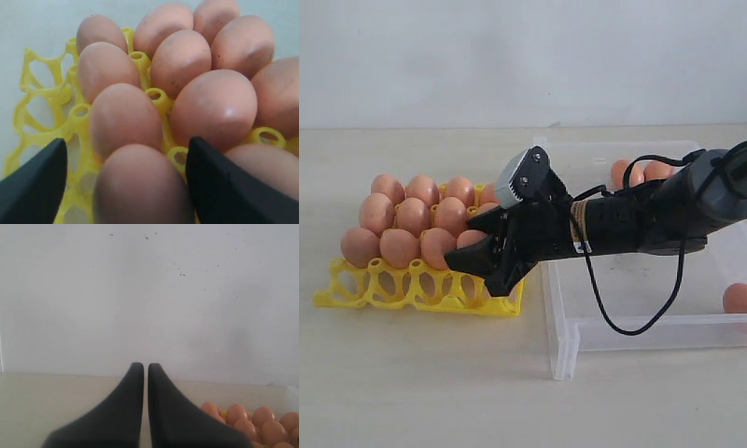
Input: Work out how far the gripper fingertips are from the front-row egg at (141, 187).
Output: around 2.6 cm
